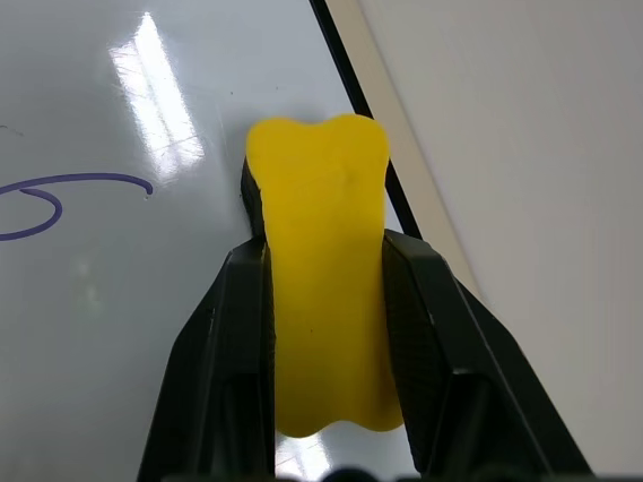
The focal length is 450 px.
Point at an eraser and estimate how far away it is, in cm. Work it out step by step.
Position in the image: (330, 280)
Opposite edges: (315, 124), (332, 423)
Size in the image = sqrt((332 - 315)^2 + (423 - 124)^2) = 299 px
Actual size ≈ 6.2 cm
Depth = focal length * actual size / size in the image = 450 * 6.2 / 299 = 9.3 cm
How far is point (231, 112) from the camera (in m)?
0.117
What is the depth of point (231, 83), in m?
0.118
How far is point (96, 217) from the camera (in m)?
0.108
